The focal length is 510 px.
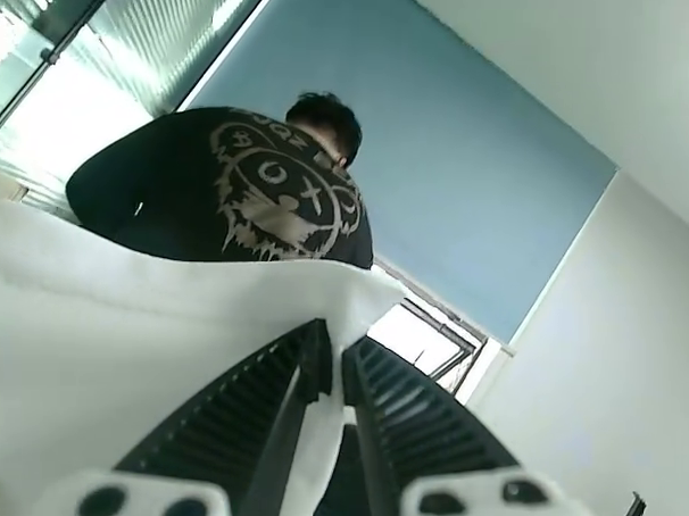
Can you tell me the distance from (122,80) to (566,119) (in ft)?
6.21

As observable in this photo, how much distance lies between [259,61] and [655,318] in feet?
7.57

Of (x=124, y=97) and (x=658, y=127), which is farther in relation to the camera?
(x=658, y=127)

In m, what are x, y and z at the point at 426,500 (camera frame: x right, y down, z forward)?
(0.012, 0.034, 0.072)

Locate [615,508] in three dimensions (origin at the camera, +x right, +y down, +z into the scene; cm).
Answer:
(138.7, 128.3, 257.5)

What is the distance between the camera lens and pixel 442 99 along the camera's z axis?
2.34 m

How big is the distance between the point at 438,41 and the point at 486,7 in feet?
0.91

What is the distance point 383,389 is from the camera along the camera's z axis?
0.10 metres

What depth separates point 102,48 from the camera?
4.908 ft

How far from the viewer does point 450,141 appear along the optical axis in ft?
7.70

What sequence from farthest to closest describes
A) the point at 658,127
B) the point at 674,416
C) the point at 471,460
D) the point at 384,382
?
1. the point at 674,416
2. the point at 658,127
3. the point at 384,382
4. the point at 471,460

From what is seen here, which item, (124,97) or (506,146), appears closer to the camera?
(124,97)

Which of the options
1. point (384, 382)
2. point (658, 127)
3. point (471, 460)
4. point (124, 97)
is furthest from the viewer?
point (658, 127)

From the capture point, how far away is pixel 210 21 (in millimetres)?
1934

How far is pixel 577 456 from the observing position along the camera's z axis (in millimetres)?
2539

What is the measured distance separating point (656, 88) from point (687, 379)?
157.2 cm

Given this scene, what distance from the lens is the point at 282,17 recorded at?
7.198ft

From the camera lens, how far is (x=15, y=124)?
4.458 ft

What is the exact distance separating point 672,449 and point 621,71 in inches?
76.72

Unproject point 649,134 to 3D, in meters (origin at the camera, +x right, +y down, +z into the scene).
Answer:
(1.324, -0.535, 2.194)

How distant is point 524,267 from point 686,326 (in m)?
1.01

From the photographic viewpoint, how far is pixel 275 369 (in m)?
0.11

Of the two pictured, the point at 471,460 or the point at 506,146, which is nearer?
the point at 471,460
